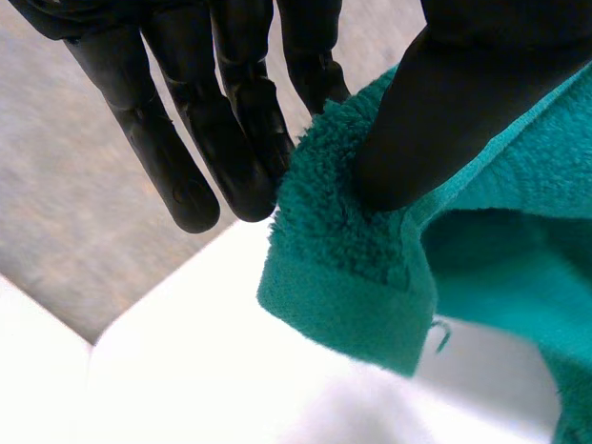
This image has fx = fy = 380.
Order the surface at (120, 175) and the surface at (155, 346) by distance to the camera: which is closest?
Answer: the surface at (155, 346)
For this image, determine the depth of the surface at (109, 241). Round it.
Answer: 25 inches
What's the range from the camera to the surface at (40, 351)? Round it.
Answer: 21 inches
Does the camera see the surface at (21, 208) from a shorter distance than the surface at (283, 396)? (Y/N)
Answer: N
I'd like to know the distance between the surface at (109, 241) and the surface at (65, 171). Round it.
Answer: 5 inches
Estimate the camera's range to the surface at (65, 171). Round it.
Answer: 23 inches
